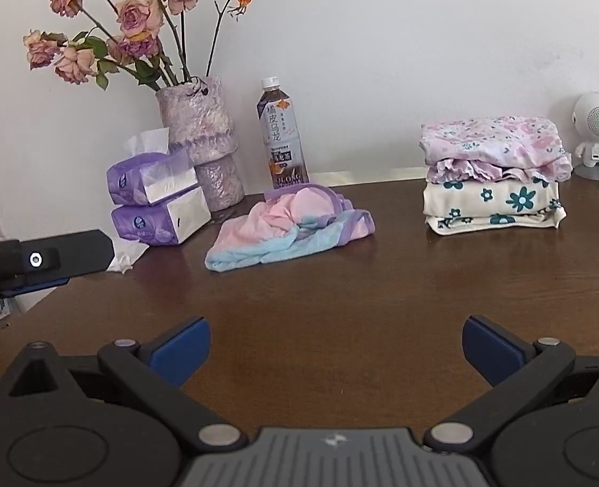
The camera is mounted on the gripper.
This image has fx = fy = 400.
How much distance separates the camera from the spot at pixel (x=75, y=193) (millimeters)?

Somewhere near 1028 mm.

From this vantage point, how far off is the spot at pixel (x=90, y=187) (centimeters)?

Somewhere near 99.3 cm.

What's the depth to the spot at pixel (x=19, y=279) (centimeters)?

Estimated at 13.5 cm.

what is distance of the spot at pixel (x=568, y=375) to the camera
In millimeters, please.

About 70 mm from the camera.

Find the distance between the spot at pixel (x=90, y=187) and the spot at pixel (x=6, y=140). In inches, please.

Looks like 19.9 in.

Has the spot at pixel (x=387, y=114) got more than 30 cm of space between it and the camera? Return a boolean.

True

